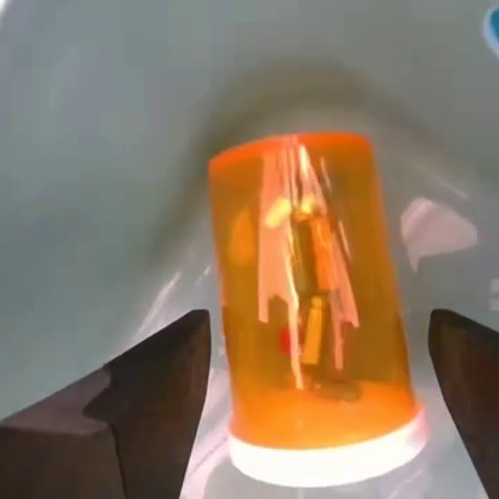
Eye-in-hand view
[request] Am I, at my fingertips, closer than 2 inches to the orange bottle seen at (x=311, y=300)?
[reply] Yes
